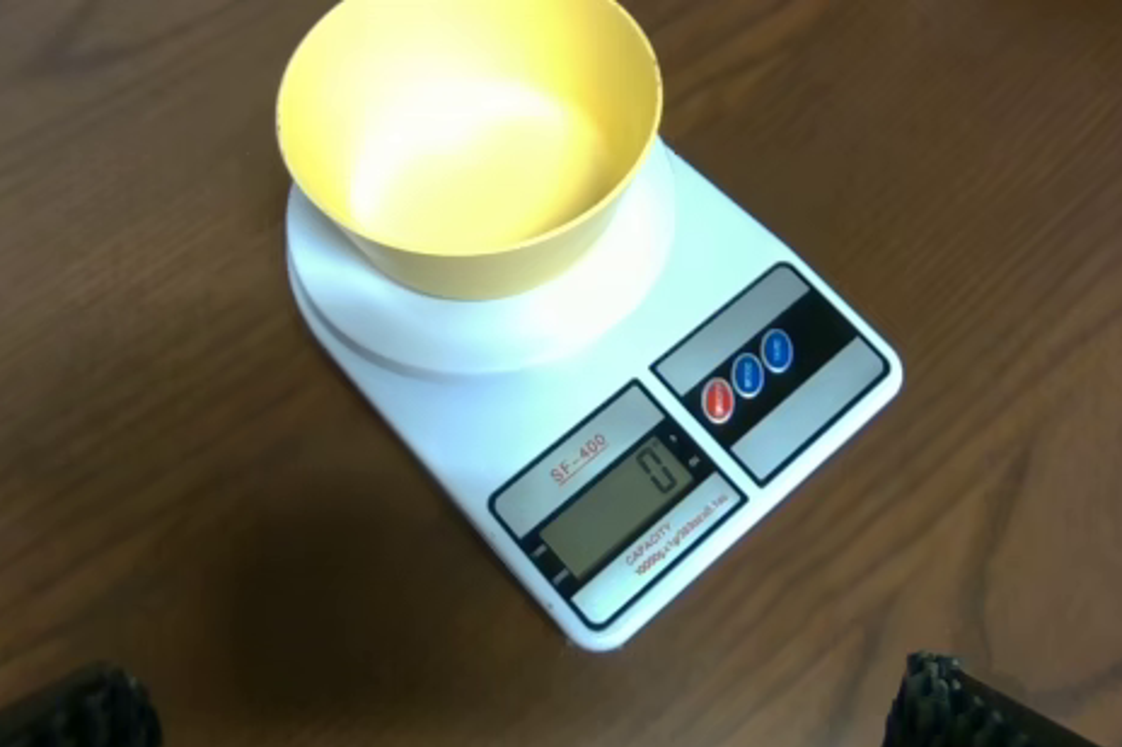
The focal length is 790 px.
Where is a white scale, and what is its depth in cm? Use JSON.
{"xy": [620, 402], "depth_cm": 26.7}
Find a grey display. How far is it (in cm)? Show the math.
Pixel: (646, 482)
Opposite edges: (560, 556), (673, 458)
Size in the image = √((673 - 560)² + (556 - 458)²) = 150 px
Real size ≈ 5.0 cm
Depth = focal length · real size / size in the image = 790 · 5.0 / 150 = 26.3 cm
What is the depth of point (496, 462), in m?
0.259
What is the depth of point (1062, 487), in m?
0.271
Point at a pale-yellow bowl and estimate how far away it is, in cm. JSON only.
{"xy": [467, 107], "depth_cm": 28.9}
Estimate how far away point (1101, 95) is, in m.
0.337
